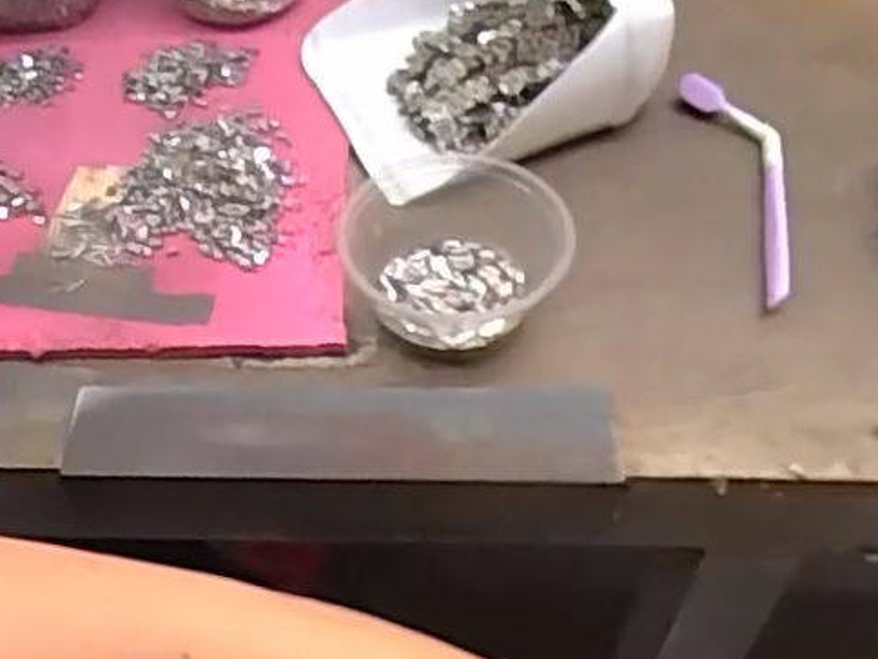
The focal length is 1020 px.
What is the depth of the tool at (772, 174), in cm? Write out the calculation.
Edge pixels: (689, 73), (782, 305)
Real span across the view ≈ 13.3 cm
Span in the image = √((782 - 689)² + (305 - 73)²) = 250 px
Distance from the camera = focal length · real span / span in the image = 1020 · 13.3 / 250 = 54.3 cm
